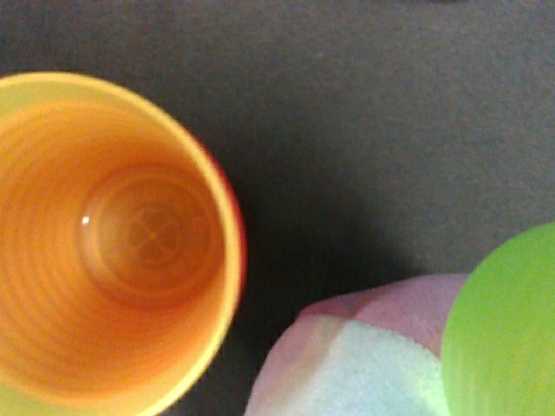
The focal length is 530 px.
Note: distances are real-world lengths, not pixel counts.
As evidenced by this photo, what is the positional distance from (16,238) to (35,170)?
0.85 inches

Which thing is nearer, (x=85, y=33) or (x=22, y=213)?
(x=22, y=213)

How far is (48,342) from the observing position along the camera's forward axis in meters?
0.147

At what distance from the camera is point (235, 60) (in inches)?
8.17

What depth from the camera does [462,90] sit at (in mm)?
206

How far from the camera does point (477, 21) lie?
20.6 centimetres

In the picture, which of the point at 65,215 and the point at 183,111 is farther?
the point at 183,111

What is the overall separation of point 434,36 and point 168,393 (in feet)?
0.542

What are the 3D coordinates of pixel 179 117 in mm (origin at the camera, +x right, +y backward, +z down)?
(-39, -209, -36)

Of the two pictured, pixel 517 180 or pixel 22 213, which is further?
pixel 517 180

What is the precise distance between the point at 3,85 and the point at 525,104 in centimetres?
18.1

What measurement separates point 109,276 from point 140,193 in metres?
0.032

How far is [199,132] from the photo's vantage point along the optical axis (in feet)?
0.684

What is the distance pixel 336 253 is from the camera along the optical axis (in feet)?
0.684

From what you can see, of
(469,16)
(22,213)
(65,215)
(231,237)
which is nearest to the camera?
(231,237)

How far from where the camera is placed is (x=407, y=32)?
0.206 m

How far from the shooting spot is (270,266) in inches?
8.23

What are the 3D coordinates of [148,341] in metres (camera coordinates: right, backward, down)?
(-0.039, -0.160, 0.040)

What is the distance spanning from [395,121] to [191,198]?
0.278 feet

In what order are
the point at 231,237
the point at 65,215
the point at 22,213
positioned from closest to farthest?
the point at 231,237 → the point at 22,213 → the point at 65,215

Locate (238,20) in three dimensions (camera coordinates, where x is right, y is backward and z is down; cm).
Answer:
(-1.5, -20.7, -7.4)

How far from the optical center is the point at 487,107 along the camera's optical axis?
0.677 feet

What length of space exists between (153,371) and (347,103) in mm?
125
